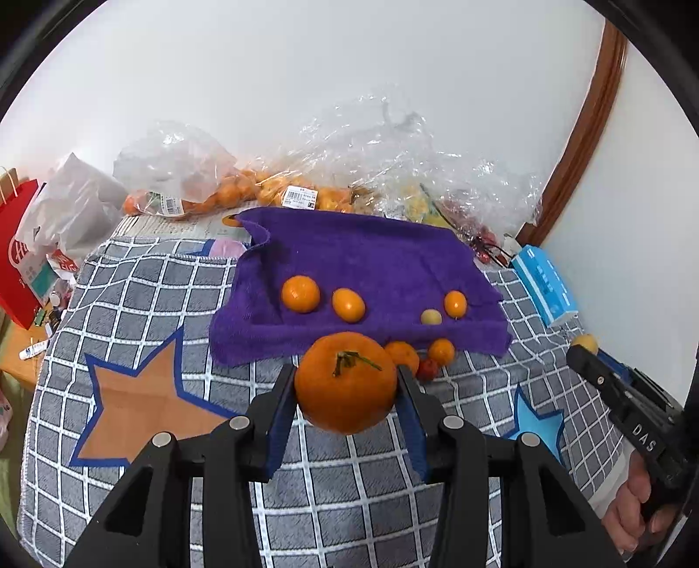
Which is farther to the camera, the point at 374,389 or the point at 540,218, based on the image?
the point at 540,218

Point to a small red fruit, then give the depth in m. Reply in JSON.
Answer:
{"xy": [427, 369], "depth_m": 0.270}

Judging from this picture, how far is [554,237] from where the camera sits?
57.6cm

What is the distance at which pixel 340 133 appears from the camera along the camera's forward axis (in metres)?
0.374

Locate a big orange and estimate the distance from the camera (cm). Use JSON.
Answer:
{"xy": [345, 393], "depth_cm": 9.4}

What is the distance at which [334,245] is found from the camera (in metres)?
0.386

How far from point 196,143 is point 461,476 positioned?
368 mm

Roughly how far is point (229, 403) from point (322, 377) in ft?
0.514

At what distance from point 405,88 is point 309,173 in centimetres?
24.4

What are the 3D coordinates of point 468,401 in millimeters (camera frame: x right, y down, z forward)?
(141, 112, 269)

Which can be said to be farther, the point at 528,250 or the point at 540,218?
the point at 540,218

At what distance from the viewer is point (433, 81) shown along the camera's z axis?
348 millimetres

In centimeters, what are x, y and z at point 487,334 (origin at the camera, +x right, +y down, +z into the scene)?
(18.3, 3.9, 31.1)

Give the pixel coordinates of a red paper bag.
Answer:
[15,260]

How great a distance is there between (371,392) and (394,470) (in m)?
0.160

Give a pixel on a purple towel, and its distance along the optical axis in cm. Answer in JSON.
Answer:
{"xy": [371, 258], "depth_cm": 38.7}

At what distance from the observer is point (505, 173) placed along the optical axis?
0.357 m

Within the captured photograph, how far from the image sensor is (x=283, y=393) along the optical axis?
9.4 cm

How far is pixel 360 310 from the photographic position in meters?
0.288

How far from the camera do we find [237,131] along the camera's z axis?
378mm

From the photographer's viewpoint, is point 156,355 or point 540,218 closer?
point 156,355
